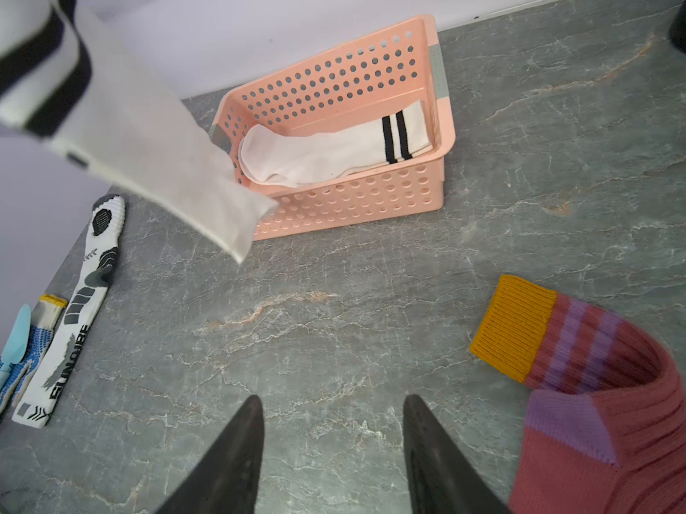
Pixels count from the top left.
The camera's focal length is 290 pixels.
Query: Is the spot at pixel (434, 448) farther from the camera than the spot at pixel (1, 309), or is it the other way around? Answer in a sentence.
Result: When the spot at pixel (434, 448) and the spot at pixel (1, 309) are compared by camera distance, the farther is the spot at pixel (1, 309).
Query: I'm trying to tell which is farther from the camera, the spot at pixel (575, 238) or the spot at pixel (101, 368). Answer in a sentence.
Result: Between the spot at pixel (575, 238) and the spot at pixel (101, 368), the object deeper in the scene is the spot at pixel (101, 368).
Query: depth from camera for the spot at pixel (453, 372)
Measure in cm. Answer in a sentence.
Result: The z-distance from the camera to the spot at pixel (453, 372) is 24.2 centimetres.
